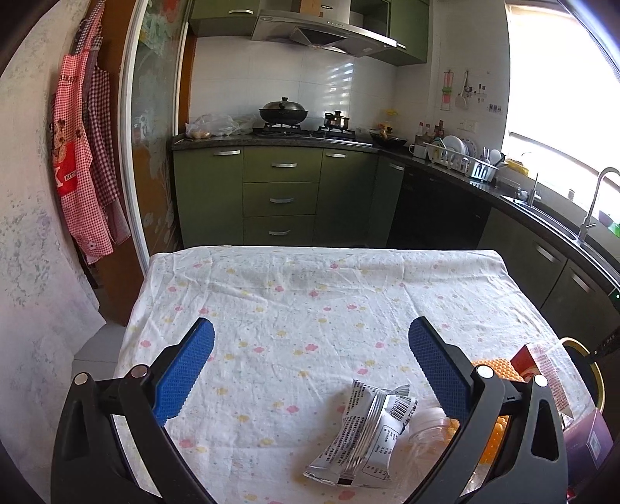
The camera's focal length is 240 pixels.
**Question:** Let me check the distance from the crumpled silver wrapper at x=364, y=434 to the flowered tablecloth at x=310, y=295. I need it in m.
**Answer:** 0.175m.

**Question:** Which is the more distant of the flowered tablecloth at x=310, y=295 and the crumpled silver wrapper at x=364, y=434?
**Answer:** The flowered tablecloth.

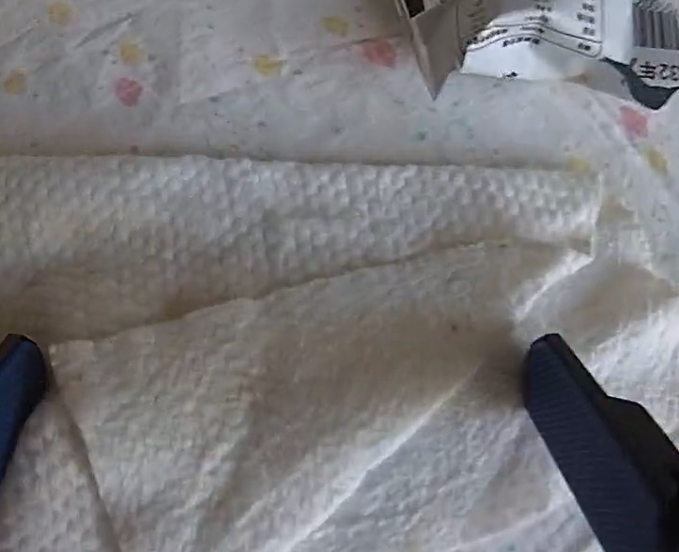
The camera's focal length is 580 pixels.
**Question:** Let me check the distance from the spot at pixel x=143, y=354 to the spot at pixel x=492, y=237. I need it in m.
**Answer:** 0.080m.

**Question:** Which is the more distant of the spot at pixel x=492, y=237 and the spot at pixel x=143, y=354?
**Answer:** The spot at pixel x=492, y=237.

